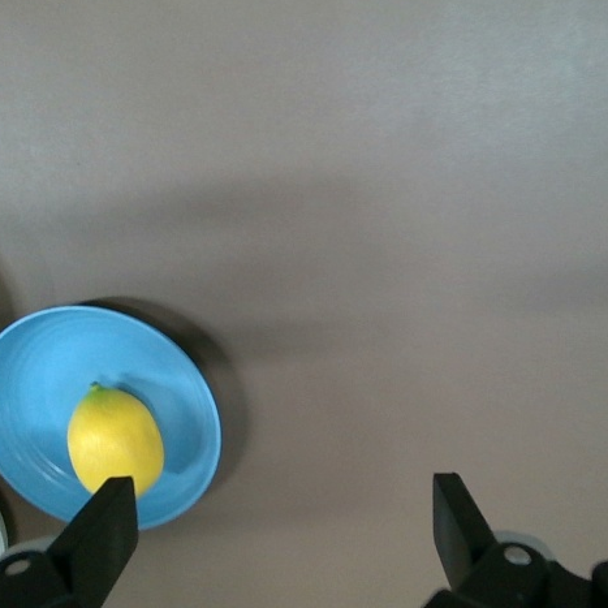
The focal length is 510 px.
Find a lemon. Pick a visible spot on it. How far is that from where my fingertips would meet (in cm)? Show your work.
Where the fingertips would meet: at (286, 481), depth ≈ 16.4 cm
Lemon: at (115, 439), depth ≈ 35.8 cm
Ahead = object depth − fingertip depth = 35.8 − 16.4 = 19.4 cm
Right of the fingertips ≈ -13.5 cm
Down from the fingertips ≈ 4.1 cm
Total distance = √(ahead² + right² + down²) = √(19.4² + (-13.5)² + 4.1²) = 24.0 cm
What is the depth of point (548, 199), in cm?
34.6
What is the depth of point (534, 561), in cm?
10.1
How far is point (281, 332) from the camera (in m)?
0.388
